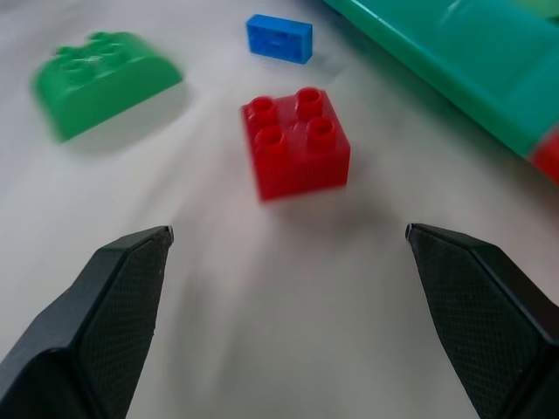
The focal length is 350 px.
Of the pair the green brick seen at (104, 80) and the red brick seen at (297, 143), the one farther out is the green brick.
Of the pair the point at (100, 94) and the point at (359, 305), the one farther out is the point at (100, 94).
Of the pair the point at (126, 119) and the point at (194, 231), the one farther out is the point at (126, 119).
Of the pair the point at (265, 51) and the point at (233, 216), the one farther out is the point at (265, 51).
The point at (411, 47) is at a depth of 11.5cm.
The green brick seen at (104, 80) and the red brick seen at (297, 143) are 9.4cm apart.
